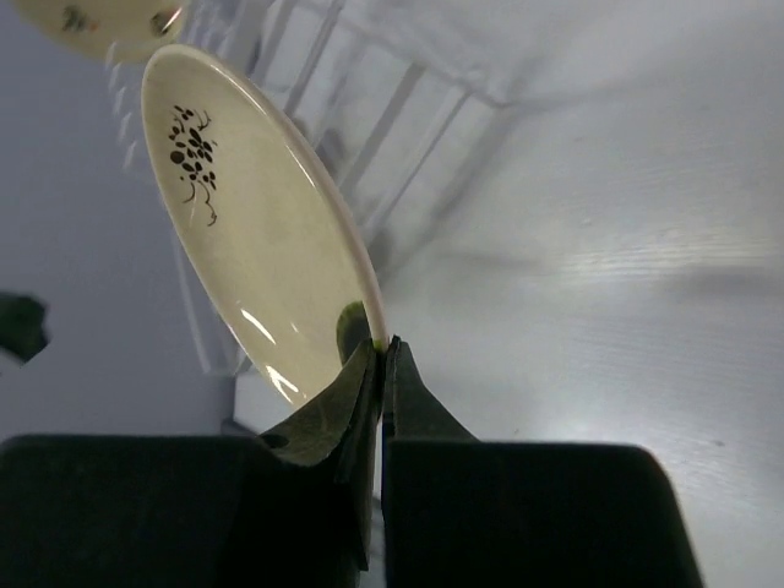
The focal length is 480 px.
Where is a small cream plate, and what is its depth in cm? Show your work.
Location: (86, 25)
Edges: (39, 30), (180, 30)
Apparent span = 180 - 39 = 141 px
Real span ~ 11.3 cm
Depth = focal length * real span / apparent span = 480 * 11.3 / 141 = 38.5 cm
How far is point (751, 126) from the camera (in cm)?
28.0
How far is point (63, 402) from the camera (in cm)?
67.3
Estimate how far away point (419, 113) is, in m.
0.49
